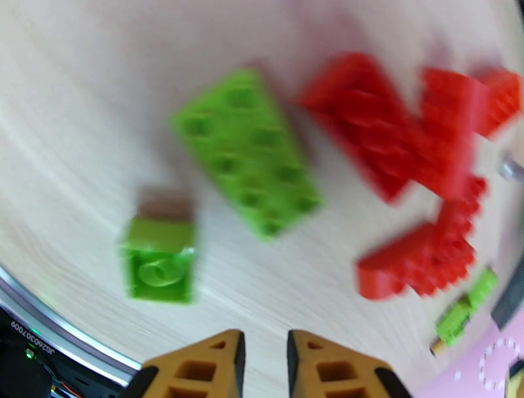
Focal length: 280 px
Taking x to grow rightward, would the offset dx = x_centre - x_object for the red legos be negative or positive?
negative

If this photo were flipped top-to-bottom, on which side would the red legos appear, right or left?
right

If you numbered the small green lego at (160, 262) and the larger green lego at (249, 151) from right to left, which would get number 1: the larger green lego at (249, 151) or the small green lego at (160, 262)?
the larger green lego

Imagine wiping the image blank with a sideways stroke beginning at the left border. Does the small green lego at (160, 262) vanish ahead of the centre point?
yes

